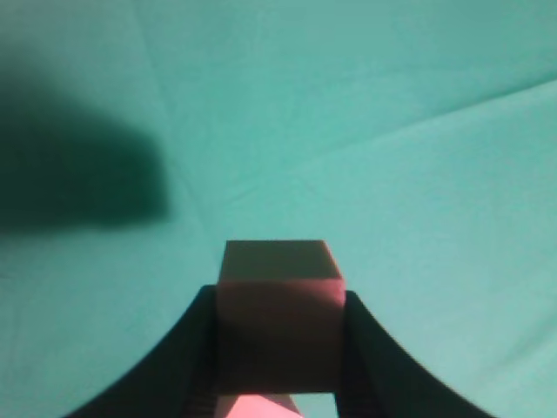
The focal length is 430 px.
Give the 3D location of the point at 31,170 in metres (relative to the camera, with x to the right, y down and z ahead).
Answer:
(-0.092, -0.009, 0.160)

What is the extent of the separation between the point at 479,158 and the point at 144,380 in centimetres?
21.3

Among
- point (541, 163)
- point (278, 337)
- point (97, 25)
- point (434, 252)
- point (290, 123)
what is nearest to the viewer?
point (278, 337)

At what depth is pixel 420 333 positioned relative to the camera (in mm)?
224

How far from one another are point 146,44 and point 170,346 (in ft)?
0.42

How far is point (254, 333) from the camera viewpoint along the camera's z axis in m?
0.10

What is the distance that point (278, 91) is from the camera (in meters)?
0.19

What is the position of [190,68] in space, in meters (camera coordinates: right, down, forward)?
(-0.037, -0.052, 0.177)

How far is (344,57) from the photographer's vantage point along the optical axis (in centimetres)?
20.1

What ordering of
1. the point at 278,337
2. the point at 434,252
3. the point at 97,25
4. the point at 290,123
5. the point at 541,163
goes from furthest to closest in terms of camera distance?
the point at 541,163, the point at 434,252, the point at 290,123, the point at 97,25, the point at 278,337

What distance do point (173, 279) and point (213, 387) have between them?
0.09 metres

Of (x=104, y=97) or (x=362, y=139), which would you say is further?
(x=362, y=139)

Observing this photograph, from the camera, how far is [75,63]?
0.16 metres

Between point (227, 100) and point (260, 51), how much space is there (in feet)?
0.09

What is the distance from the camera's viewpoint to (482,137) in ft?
0.77

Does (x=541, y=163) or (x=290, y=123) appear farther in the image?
(x=541, y=163)

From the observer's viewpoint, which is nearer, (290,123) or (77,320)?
(77,320)

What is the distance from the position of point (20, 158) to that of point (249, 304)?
0.372 feet

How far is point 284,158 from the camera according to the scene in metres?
0.19

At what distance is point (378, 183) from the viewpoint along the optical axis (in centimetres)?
21.1

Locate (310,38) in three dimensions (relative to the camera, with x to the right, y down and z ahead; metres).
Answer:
(0.014, -0.070, 0.195)

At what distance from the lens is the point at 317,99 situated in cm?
19.8
